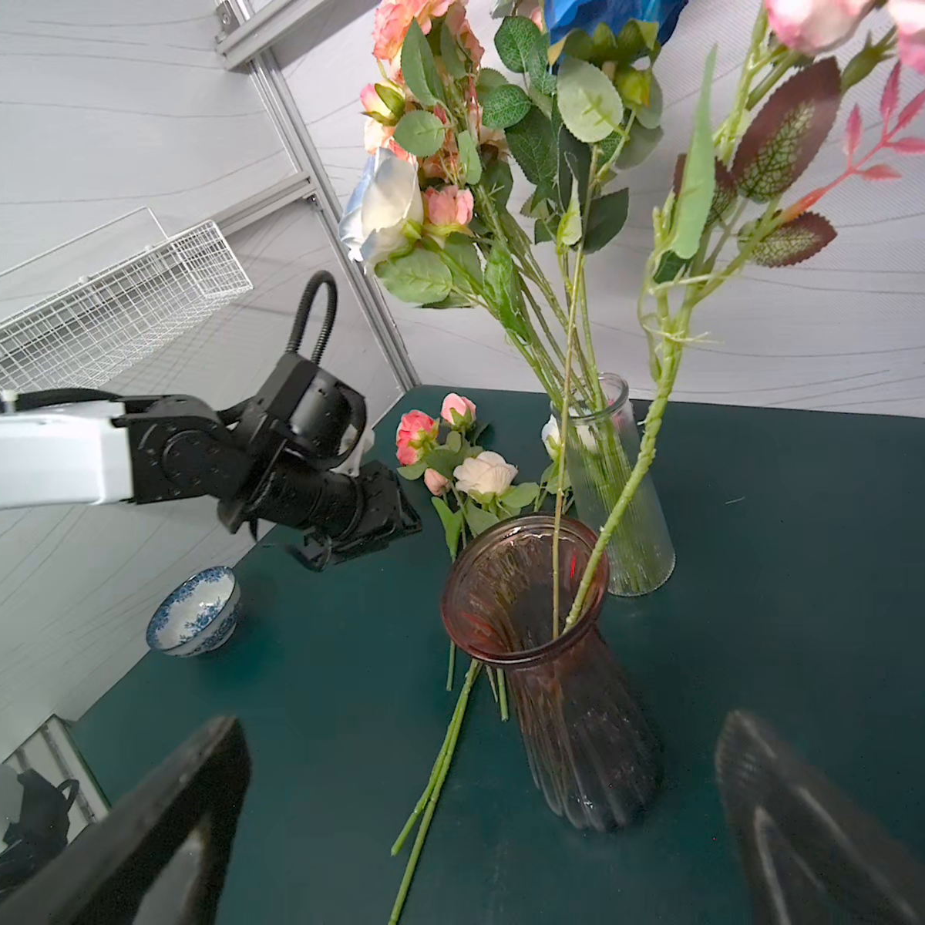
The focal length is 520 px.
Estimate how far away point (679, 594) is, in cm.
50.7
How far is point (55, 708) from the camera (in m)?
0.69
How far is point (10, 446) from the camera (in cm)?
30.6
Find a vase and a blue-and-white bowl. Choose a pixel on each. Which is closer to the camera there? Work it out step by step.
Vase: pixel (583, 727), depth ≈ 32.6 cm
Blue-and-white bowl: pixel (193, 621), depth ≈ 68.3 cm
Comparison: 32.6 < 68.3
Closer to the camera: vase
